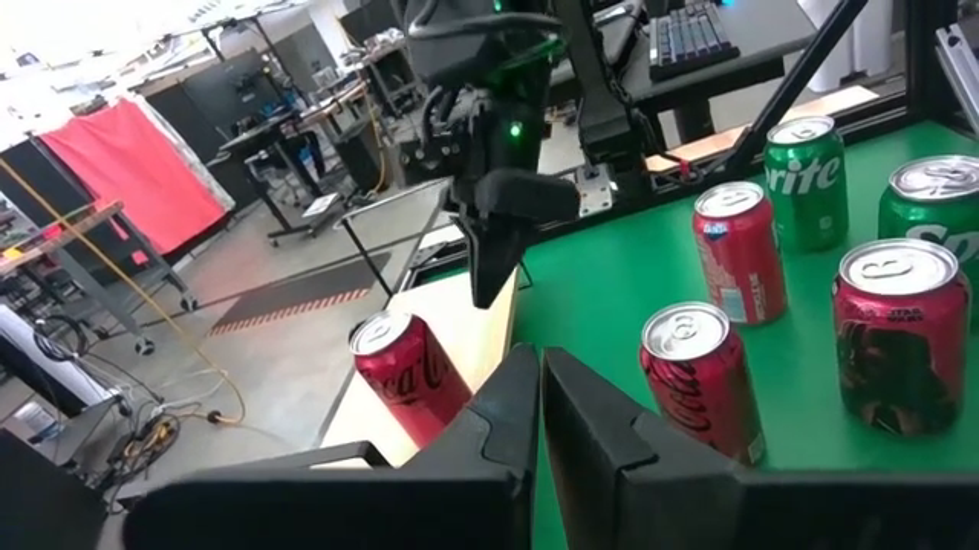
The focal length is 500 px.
Which sits nearest the claw tips: the red Coca-Cola can @ [692, 352] or the red cola can @ [903, 292]? Tell me briefly. -> Nearer: the red Coca-Cola can
